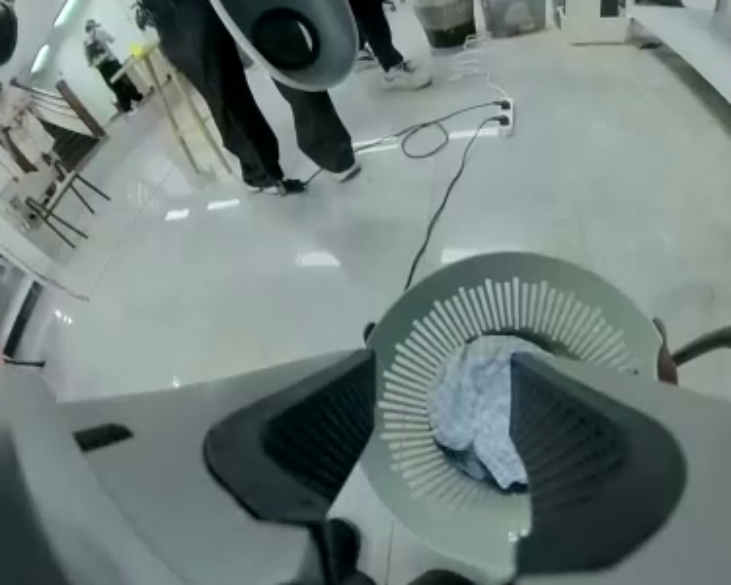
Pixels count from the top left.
What depth does the camera see the round laundry basket at 416,350 at? Measure in millimeters. Roughly is fine. 434
Which of the surface at 572,246 and the surface at 398,129 is at the greater distance from the camera? surface at 398,129
What distance is the surface at 277,121 from the camera at? Measure in millimeters. Roughly is fine. 1594
